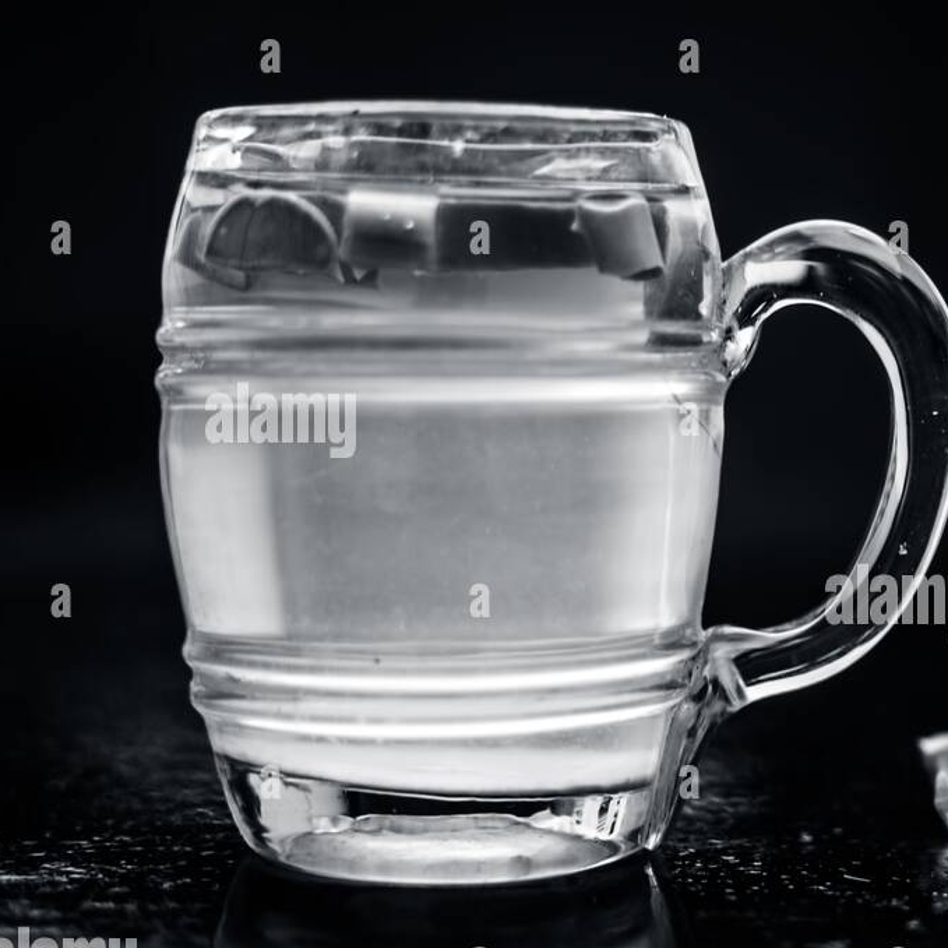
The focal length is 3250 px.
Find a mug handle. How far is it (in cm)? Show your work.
Location: (913, 436)
Edges: (823, 680), (870, 233)
Apparent size = √((870 - 823)² + (680 - 233)²) = 449 px
Actual size ≈ 6.8 cm
Depth = focal length · actual size / apparent size = 3250 · 6.8 / 449 = 49.2 cm
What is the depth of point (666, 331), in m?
0.473
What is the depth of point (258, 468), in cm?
45.7
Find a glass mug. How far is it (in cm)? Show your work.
Location: (489, 475)
Edges: (418, 877), (549, 109)
Apparent size = √((549 - 418)² + (877 - 109)²) = 779 px
Actual size ≈ 11.1 cm
Depth = focal length · actual size / apparent size = 3250 · 11.1 / 779 = 46.3 cm
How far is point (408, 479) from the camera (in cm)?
45.3
